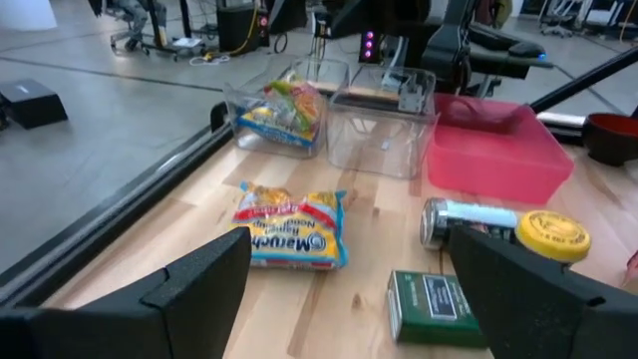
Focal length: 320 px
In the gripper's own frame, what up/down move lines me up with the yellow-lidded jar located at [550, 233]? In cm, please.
down by 6.5 centimetres
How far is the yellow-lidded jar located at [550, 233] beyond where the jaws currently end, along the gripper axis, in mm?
about 120 millimetres
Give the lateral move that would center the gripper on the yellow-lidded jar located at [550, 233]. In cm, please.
right by 16.4 centimetres
